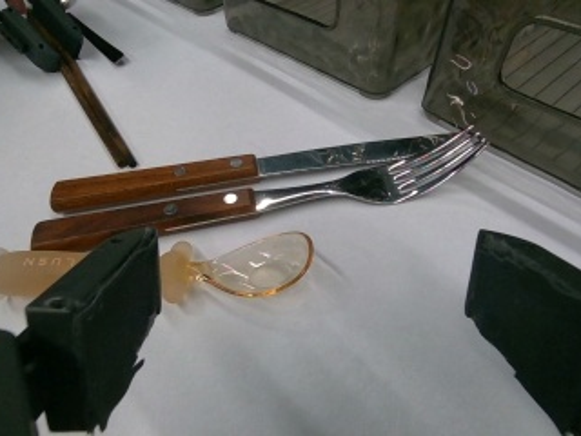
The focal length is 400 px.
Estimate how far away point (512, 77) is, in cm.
16.6
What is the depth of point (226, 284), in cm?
15.1
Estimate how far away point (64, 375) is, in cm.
6.3
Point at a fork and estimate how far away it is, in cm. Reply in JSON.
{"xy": [393, 184], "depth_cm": 17.9}
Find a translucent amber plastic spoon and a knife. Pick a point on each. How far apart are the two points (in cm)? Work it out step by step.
Translucent amber plastic spoon: at (256, 269), depth ≈ 15.7 cm
Knife: at (142, 186), depth ≈ 18.1 cm
Offset in the image plane ≈ 6.4 cm
Depth offset = 18.1 - 15.7 = 2.4 cm
Distance = sqrt(offset in the image plane^2 + depth offset^2) = sqrt(6.4^2 + 2.4^2) = 6.8 cm
